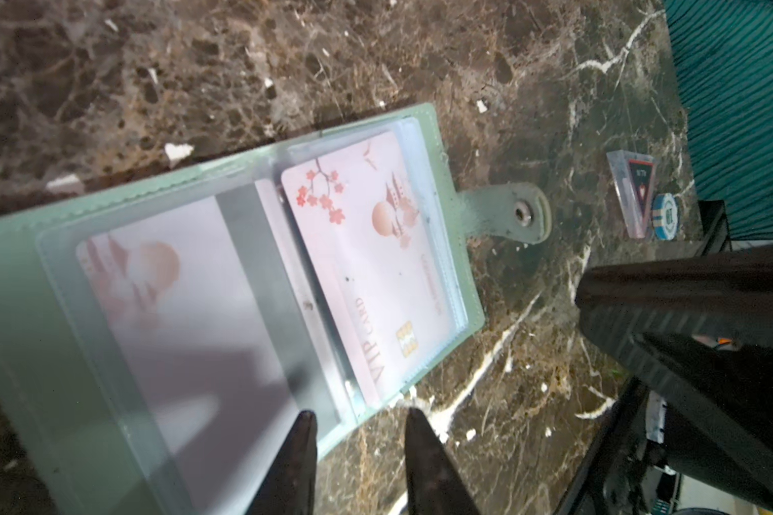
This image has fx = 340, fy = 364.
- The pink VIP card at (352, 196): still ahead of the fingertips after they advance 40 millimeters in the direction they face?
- Yes
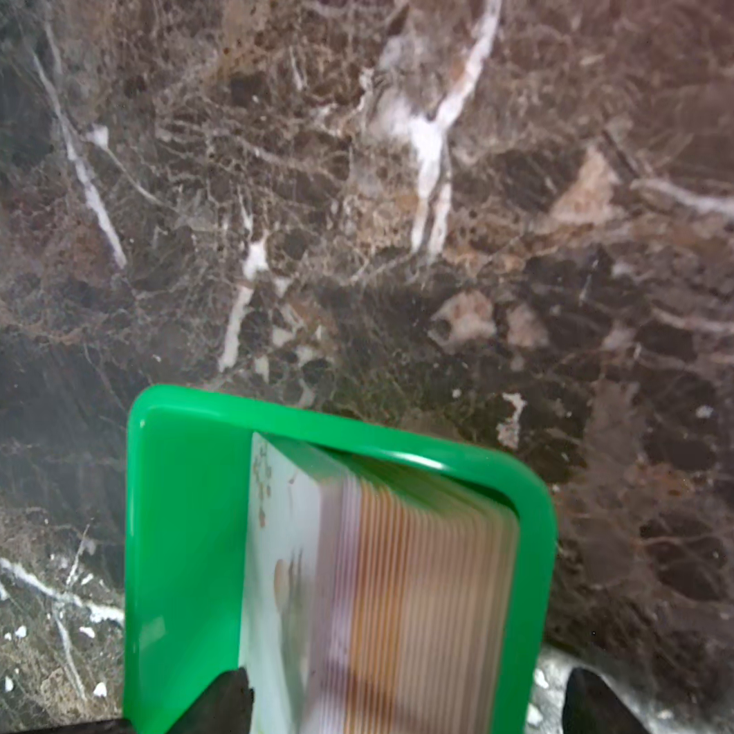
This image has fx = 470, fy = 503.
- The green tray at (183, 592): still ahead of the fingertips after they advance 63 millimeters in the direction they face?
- No
